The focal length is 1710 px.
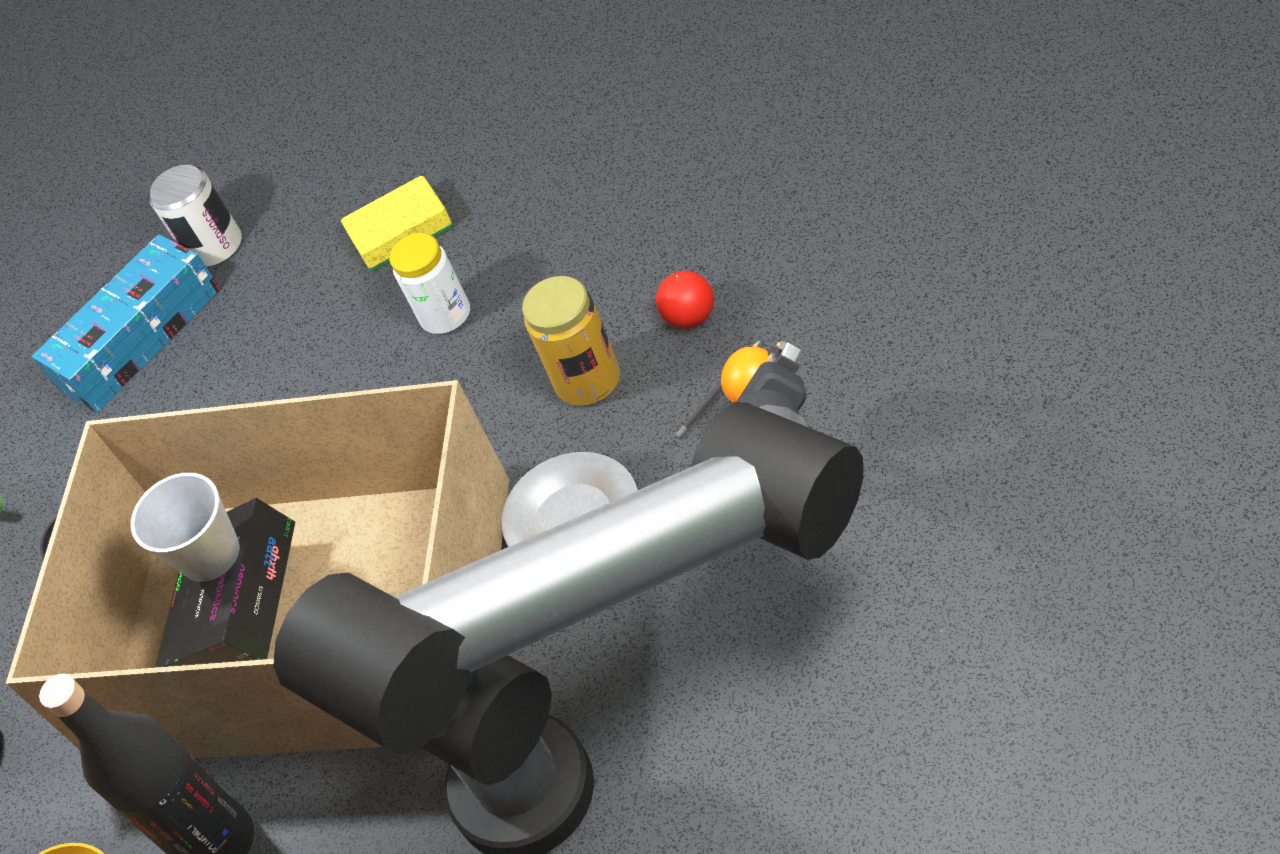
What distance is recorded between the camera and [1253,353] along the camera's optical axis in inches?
65.33

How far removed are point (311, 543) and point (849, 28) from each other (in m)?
0.899

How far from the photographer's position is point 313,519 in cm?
181.3

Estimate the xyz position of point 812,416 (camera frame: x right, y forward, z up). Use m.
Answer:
(0.176, 1.741, 0.011)

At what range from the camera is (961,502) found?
1637mm

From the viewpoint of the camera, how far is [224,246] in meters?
2.079

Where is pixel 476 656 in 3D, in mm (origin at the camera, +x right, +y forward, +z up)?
(-125, 1303, -175)

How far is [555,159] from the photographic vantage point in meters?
2.064

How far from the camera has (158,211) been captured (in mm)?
2025

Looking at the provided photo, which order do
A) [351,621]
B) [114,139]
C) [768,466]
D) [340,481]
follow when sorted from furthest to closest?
[114,139] > [340,481] > [768,466] > [351,621]

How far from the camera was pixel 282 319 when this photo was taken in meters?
2.011

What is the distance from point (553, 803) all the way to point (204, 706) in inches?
13.46

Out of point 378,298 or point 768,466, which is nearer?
point 768,466

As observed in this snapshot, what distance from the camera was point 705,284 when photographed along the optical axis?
1.822 metres

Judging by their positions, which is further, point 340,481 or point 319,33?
point 319,33

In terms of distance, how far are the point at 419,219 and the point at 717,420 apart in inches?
27.51

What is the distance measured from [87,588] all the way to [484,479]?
1.348 feet

